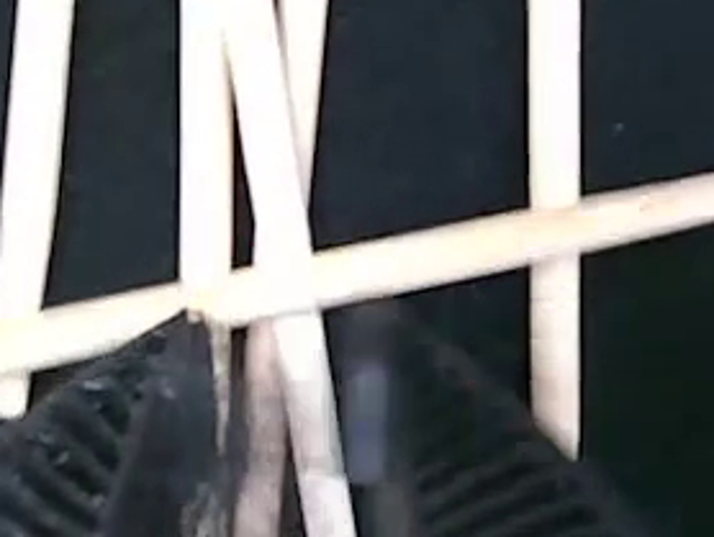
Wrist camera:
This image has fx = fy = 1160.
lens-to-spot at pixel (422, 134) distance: 13.1 centimetres
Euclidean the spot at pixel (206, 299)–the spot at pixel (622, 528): 5.2 centimetres
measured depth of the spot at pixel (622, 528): 9.7 centimetres
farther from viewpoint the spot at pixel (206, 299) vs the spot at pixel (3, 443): The spot at pixel (206, 299)
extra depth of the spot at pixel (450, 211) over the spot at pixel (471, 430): 2.5 centimetres
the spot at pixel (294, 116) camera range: 12.7 centimetres
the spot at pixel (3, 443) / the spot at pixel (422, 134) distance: 5.6 centimetres
